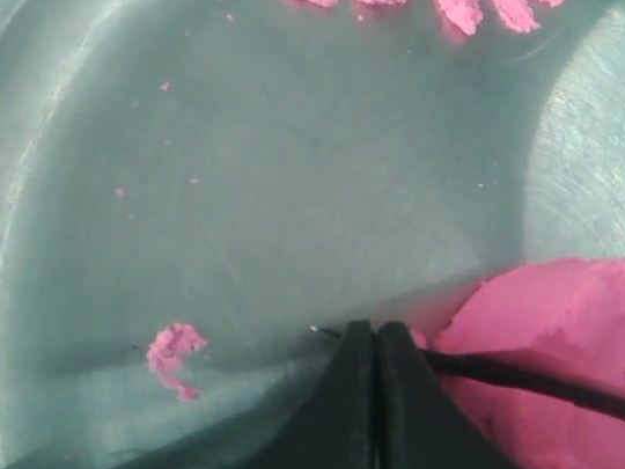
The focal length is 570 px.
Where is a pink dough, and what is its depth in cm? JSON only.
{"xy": [174, 343], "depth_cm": 11.4}
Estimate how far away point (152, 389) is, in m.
0.110
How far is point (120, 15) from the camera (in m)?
0.131
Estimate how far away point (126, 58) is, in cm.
12.9
